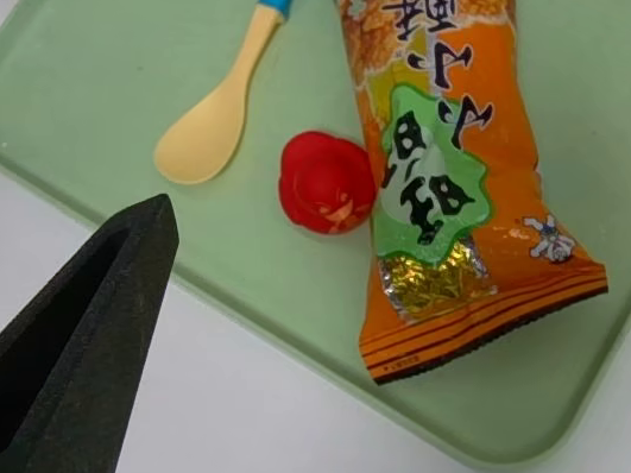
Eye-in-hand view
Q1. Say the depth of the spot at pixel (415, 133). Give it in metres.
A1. Around 0.305 m.

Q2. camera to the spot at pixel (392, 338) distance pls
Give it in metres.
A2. The spot at pixel (392, 338) sits about 0.322 m away.

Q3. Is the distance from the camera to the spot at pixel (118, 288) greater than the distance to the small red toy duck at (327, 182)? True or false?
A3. false

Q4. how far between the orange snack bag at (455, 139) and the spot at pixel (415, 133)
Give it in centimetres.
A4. It's about 1.8 cm.

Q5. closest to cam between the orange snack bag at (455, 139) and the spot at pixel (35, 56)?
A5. Closer: the orange snack bag at (455, 139)

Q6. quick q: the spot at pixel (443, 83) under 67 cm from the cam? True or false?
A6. true

